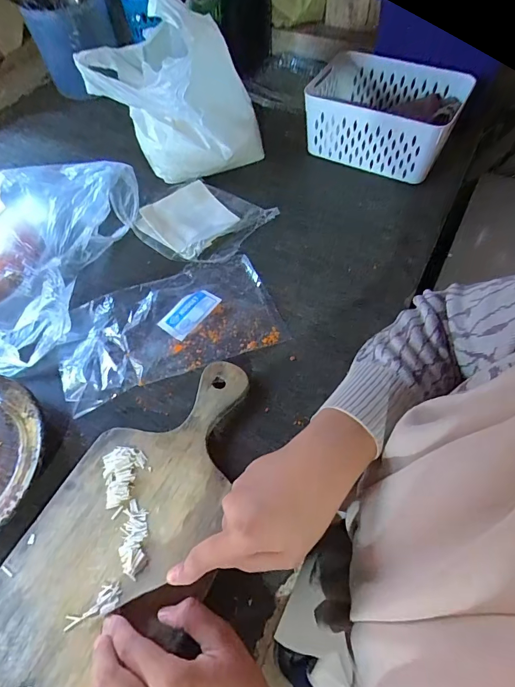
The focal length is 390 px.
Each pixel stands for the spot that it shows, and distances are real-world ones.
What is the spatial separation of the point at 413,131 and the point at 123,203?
401mm

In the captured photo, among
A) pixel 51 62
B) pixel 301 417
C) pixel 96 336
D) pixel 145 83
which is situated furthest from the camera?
pixel 51 62

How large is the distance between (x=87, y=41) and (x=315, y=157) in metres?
0.460

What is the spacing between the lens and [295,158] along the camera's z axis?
651mm

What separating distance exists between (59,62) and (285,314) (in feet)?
2.127

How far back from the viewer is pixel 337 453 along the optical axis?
29.2cm

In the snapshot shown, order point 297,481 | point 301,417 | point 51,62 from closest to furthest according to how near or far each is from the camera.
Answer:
point 297,481, point 301,417, point 51,62

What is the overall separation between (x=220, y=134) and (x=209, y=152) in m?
0.028

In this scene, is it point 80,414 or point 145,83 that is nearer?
point 80,414

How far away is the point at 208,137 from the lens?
0.560 meters

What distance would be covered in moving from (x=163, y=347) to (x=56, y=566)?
21.6cm

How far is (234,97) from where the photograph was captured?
0.555 metres

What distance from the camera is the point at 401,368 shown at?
1.101 feet

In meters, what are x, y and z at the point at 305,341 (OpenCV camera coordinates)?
(0.054, -0.002, 0.446)

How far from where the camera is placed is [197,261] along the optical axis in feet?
1.616

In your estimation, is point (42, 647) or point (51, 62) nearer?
point (42, 647)

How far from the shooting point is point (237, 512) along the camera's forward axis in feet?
0.901

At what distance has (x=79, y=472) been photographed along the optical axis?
36.2 cm

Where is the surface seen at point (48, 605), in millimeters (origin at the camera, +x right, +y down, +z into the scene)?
(-164, 205, 308)

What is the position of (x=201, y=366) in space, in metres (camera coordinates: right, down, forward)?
(-0.061, 0.025, 0.431)

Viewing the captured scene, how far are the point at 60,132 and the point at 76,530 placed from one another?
0.696 meters

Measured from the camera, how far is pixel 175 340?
441 mm

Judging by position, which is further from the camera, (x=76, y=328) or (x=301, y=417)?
(x=76, y=328)
